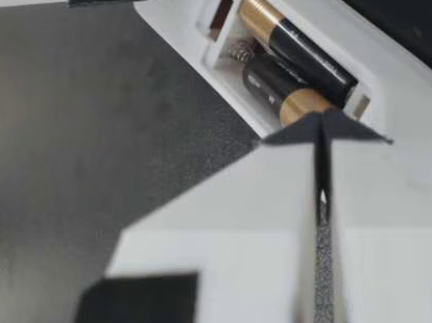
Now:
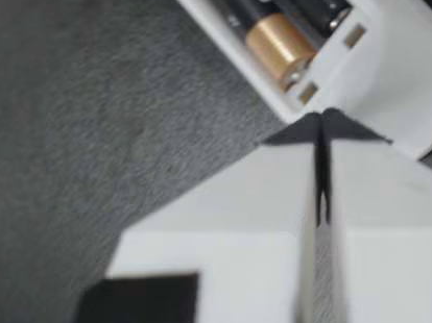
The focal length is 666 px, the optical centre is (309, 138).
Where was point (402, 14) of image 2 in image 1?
[401, 81]
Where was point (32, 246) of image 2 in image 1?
out of view
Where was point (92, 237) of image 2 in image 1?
hidden
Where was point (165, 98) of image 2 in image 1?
hidden
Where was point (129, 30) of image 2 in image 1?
[194, 126]
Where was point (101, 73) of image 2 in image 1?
[174, 167]
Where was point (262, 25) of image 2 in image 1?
[285, 106]
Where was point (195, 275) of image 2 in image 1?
on the gripper
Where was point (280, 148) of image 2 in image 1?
on the gripper
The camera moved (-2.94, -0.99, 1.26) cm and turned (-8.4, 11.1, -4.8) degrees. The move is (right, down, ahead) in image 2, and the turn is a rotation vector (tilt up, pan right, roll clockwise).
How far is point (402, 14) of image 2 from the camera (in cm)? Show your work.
In image 1: (401, 81)
Lens distortion: small
Corrected for the turn = (401, 81) rotated by (8.4, -11.1, 4.8) degrees = (281, -16)
Shift in x = 281 - 402 = -121 px
Pixels from centre = 281 - 309 = -28 px
Depth = (focal length × move right - pixels from centre × move ahead) / shift = (666 × (-2.94) - (-28) × 1.26) / (-121) = (-1958.04 - (-35.28)) / (-121) = -1922.76 / (-121) = 15.9 cm
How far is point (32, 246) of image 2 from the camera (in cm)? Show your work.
In image 1: out of view, so can't triangulate
Estimated depth ≈ 27.1 cm
